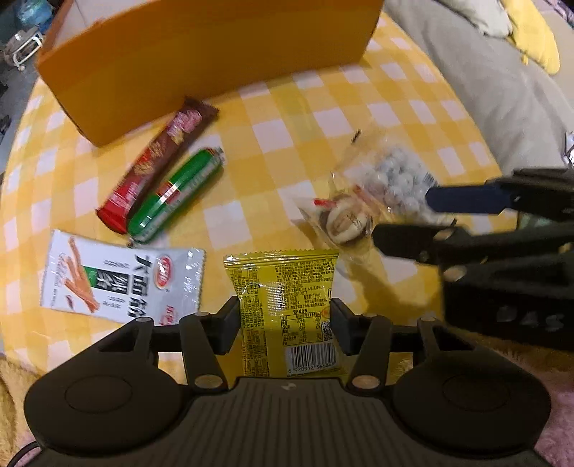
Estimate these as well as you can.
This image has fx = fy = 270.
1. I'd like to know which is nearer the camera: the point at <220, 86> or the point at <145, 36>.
point at <145, 36>
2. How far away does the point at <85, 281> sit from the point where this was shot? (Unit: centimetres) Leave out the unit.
15.1
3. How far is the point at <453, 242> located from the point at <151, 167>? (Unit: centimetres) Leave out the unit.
19.4
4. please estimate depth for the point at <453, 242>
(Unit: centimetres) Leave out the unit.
8.6
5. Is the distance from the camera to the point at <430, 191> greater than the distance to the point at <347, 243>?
No
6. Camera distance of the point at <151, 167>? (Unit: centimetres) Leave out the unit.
17.6
